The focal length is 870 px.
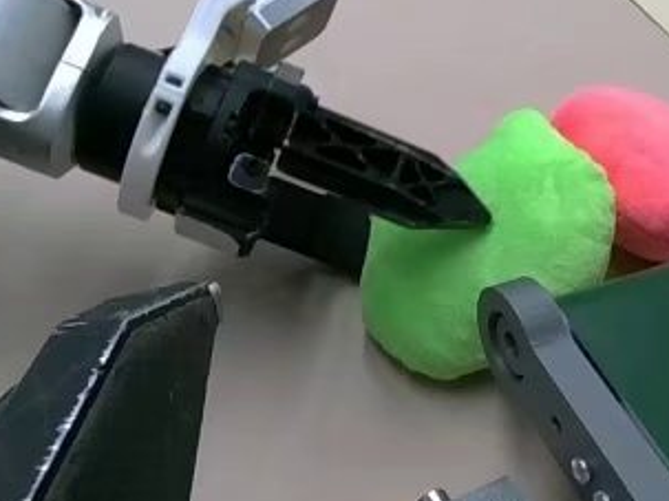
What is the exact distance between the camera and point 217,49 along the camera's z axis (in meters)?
0.297

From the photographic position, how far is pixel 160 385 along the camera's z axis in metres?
0.083

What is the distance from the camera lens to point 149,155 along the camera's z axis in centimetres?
27.9

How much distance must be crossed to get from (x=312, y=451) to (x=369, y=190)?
3.54 inches

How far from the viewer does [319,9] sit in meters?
0.320

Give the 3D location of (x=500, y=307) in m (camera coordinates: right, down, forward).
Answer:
(0.051, 0.018, 0.265)

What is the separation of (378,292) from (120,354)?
0.243 m

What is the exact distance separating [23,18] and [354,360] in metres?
0.159

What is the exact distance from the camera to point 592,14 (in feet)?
1.714

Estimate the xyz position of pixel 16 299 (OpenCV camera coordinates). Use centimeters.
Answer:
(-12.2, 1.9, 34.9)

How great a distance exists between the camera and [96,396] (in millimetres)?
69

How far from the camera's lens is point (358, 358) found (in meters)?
0.324

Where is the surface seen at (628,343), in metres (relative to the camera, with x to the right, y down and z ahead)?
(0.089, 0.028, 0.256)

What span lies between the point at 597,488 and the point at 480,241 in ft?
0.323

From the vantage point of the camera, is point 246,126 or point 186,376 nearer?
point 186,376

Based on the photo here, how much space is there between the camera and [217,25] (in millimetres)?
292

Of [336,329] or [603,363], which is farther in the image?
[336,329]

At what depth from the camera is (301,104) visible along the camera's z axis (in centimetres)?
27.8

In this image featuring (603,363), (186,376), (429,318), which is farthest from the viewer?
(429,318)

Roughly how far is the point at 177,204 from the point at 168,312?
0.692ft

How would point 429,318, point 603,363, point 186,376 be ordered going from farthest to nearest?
point 429,318, point 603,363, point 186,376

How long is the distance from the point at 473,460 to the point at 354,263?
0.096 meters
